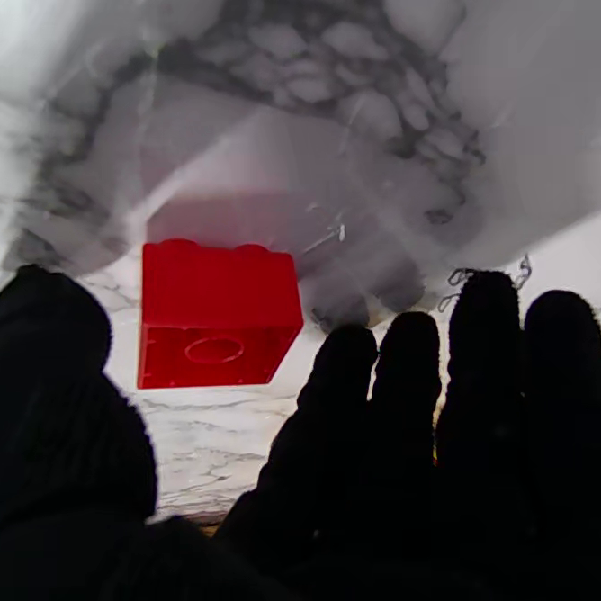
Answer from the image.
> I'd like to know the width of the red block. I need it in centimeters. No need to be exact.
3 cm
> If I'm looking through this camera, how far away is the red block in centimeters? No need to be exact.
10 cm
